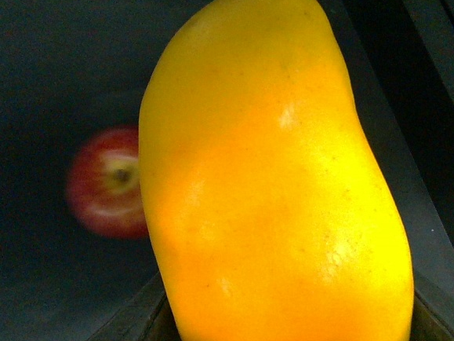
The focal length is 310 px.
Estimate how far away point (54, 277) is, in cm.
23.9
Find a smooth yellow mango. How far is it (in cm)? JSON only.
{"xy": [274, 194], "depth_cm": 6.3}
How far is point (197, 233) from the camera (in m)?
0.064
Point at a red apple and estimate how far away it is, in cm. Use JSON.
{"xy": [106, 182], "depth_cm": 18.8}
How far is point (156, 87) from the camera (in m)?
0.070
